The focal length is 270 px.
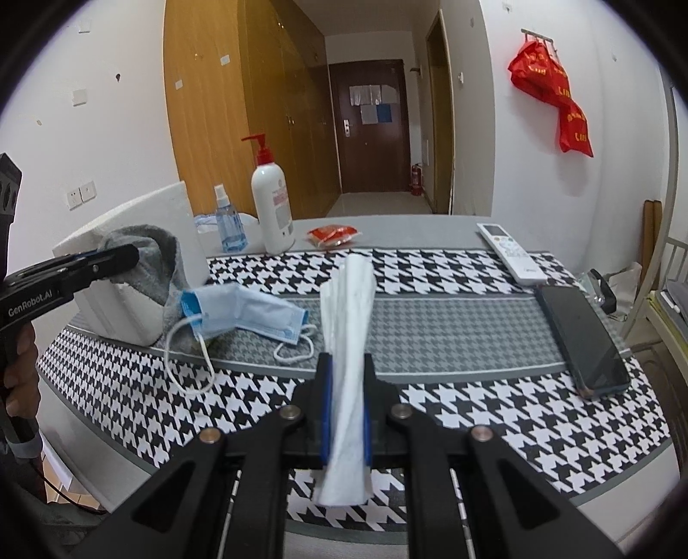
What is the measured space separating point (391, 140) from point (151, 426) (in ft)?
12.808

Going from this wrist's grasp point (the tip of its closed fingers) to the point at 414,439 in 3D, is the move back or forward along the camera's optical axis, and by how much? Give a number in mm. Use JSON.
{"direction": "back", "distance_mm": 66}

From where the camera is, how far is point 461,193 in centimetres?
165.7

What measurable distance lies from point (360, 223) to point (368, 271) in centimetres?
38.2

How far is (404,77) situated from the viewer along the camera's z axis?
2.643m

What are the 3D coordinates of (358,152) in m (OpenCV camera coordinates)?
(0.201, -2.015, 3.398)

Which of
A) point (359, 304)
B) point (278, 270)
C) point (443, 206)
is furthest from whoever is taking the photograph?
point (443, 206)

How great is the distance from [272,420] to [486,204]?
147.5 cm

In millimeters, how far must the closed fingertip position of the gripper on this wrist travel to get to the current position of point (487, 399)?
127

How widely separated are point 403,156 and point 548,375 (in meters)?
3.812

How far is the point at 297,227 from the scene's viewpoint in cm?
52.3

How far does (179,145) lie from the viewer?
1.238 m

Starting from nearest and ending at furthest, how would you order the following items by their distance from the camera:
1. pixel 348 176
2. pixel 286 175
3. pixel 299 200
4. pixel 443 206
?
pixel 286 175
pixel 299 200
pixel 443 206
pixel 348 176

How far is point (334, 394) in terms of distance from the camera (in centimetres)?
9.8

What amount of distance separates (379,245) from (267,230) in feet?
0.584

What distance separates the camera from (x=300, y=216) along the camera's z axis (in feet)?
6.925

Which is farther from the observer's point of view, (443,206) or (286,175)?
(443,206)

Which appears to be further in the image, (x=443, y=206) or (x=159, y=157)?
(x=443, y=206)

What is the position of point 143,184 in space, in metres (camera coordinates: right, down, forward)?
(-1.142, -0.617, 1.082)

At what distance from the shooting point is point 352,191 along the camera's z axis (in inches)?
147.74

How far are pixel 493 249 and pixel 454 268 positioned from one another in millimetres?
105

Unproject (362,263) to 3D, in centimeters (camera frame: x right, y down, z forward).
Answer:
(0.9, -1.5, 13.5)

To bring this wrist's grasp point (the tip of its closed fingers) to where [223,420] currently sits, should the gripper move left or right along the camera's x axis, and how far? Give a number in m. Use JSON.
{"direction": "left", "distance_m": 0.098}

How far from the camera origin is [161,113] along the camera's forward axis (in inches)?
41.56

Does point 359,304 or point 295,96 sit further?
point 295,96

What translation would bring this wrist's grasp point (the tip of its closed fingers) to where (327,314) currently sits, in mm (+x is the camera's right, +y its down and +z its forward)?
(-10, -25, 11)

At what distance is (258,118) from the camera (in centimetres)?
125.8
